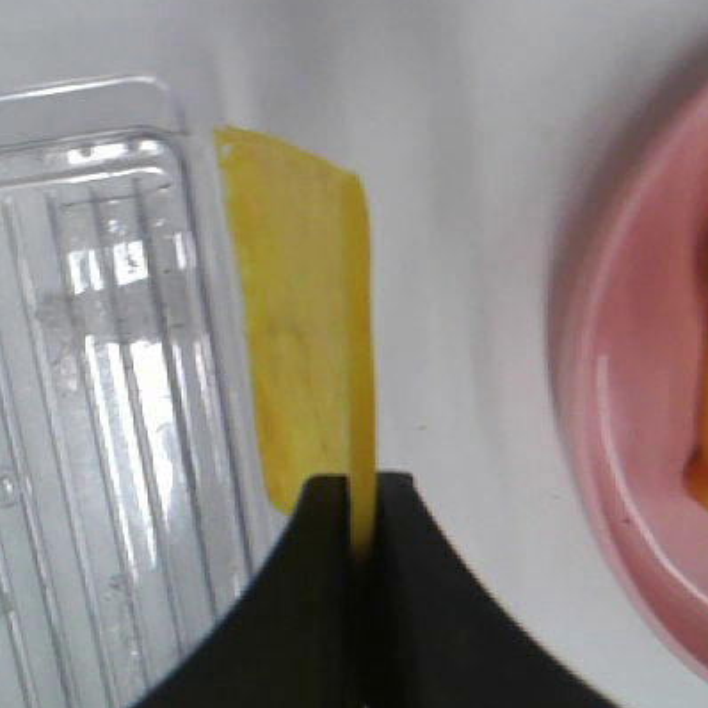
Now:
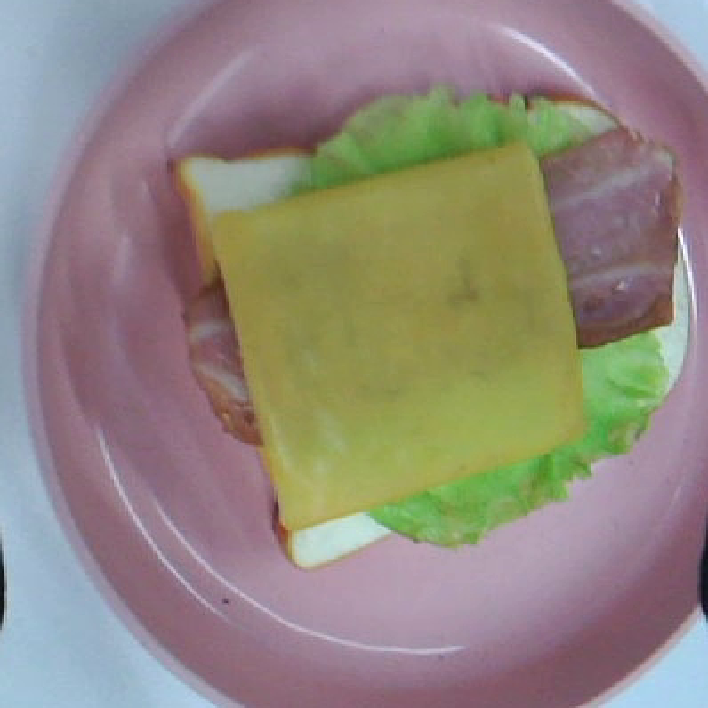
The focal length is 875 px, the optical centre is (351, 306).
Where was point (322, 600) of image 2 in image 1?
[702, 548]
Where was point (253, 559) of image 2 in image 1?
[659, 492]
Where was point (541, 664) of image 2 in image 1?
out of view
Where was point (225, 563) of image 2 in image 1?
[639, 485]
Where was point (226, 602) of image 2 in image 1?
[627, 520]
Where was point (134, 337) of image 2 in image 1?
[637, 263]
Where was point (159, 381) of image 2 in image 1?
[639, 309]
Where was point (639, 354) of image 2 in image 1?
out of view
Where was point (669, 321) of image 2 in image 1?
out of view
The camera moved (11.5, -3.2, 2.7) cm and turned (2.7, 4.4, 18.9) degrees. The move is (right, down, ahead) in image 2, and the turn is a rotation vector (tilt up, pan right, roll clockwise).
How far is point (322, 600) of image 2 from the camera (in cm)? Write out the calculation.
Match in image 1: (702, 548)
Lens distortion: small
Corrected for the turn = (702, 548) rotated by (-2.7, -4.4, -18.9) degrees = (695, 470)
Parallax in x = 695 - 322 = 373 px
Pixels from centre = 695 - 351 = 344 px
Depth = (focal length · move right - pixels from centre · move ahead) / parallax = (875 · 11.5 - 344 · 2.7) / 373 = (10062.5 - 928.8) / 373 = 9133.7 / 373 = 24.5 cm
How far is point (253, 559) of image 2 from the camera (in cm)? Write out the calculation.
Match in image 1: (659, 492)
Lens distortion: small
Corrected for the turn = (659, 492) rotated by (-2.7, -4.4, -18.9) degrees = (638, 432)
Parallax in x = 638 - 253 = 385 px
Pixels from centre = 638 - 351 = 287 px
Depth = (focal length · move right - pixels from centre · move ahead) / parallax = (875 · 11.5 - 287 · 2.7) / 385 = (10062.5 - 774.9) / 385 = 9287.6 / 385 = 24.1 cm
